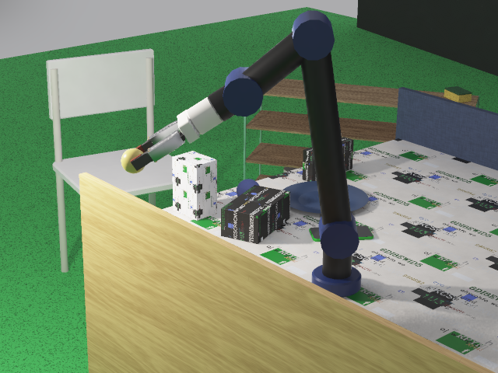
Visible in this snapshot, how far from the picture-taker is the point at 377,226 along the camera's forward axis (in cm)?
272.8

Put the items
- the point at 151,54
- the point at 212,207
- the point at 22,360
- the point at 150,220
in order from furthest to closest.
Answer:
1. the point at 151,54
2. the point at 22,360
3. the point at 212,207
4. the point at 150,220

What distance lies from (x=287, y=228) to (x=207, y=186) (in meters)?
0.24

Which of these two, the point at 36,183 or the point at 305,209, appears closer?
the point at 305,209

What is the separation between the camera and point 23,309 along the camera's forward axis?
3829 millimetres

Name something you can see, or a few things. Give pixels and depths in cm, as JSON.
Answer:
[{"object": "box", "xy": [194, 185], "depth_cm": 271.7}]

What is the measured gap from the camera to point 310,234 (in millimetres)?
2664

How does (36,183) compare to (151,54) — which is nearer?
(151,54)

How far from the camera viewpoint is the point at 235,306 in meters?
2.24

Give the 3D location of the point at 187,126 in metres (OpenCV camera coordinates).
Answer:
(-0.130, -0.128, 2.234)

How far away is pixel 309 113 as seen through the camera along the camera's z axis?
223.5 cm

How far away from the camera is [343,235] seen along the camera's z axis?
2301 millimetres

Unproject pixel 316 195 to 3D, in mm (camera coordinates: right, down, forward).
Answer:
(187, 25, 2917)

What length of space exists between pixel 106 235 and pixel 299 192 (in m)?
0.61

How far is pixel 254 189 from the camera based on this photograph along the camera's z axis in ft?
9.04

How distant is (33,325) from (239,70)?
5.870ft

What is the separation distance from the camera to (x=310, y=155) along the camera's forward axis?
299.5 cm

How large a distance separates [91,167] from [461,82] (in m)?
3.57
